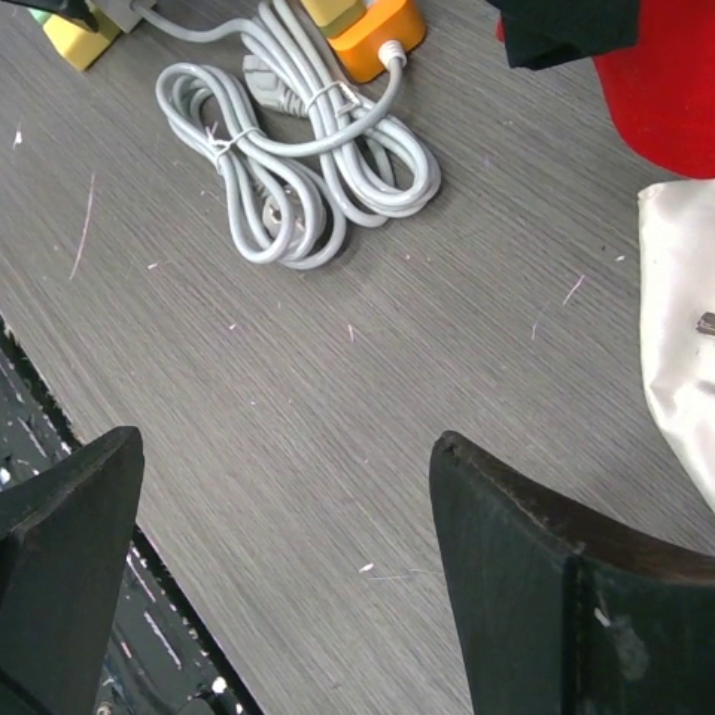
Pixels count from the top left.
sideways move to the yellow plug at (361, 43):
0.040 metres right.
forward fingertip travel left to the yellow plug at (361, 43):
0.274 metres.
